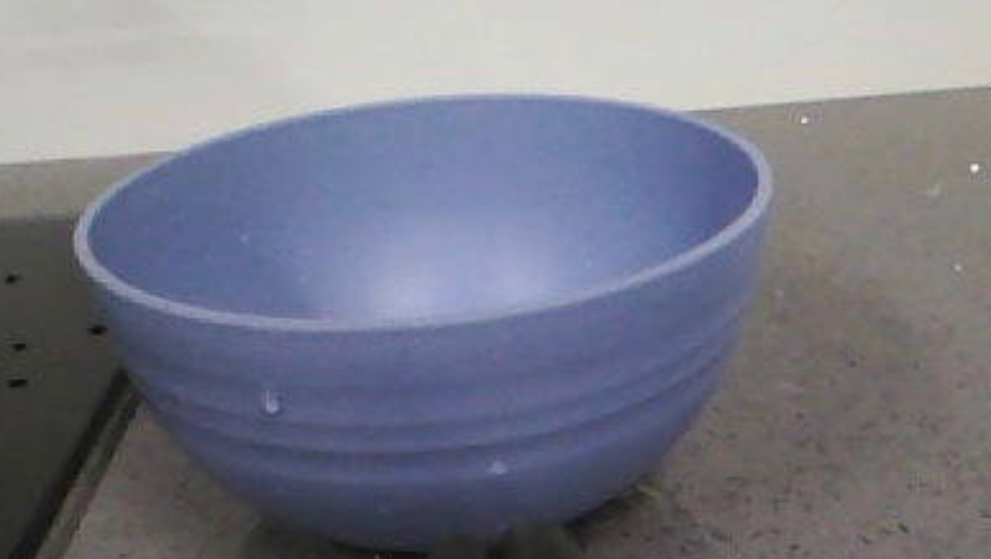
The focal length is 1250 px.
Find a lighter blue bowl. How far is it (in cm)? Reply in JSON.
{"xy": [329, 283], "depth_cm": 33.6}
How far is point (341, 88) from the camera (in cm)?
58.5
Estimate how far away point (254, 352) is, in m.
0.214
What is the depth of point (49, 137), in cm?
57.8
